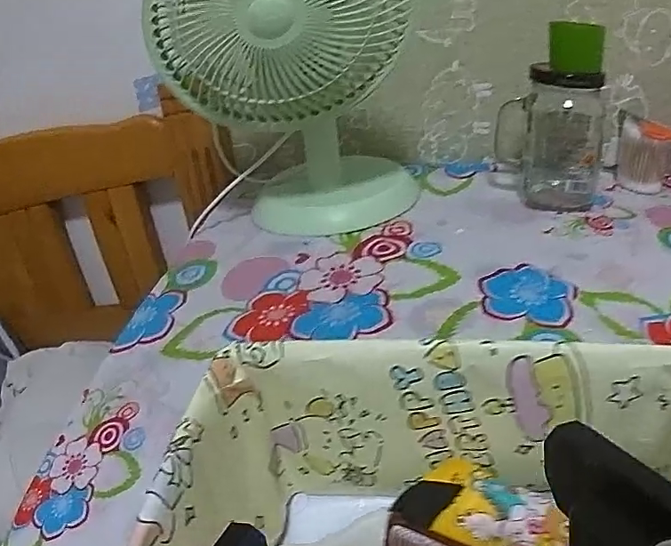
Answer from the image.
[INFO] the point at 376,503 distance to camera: 23.5 cm.
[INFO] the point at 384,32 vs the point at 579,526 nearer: The point at 579,526.
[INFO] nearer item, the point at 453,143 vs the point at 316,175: The point at 316,175.
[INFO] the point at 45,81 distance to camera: 66.1 cm.
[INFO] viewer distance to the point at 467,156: 63.9 cm.
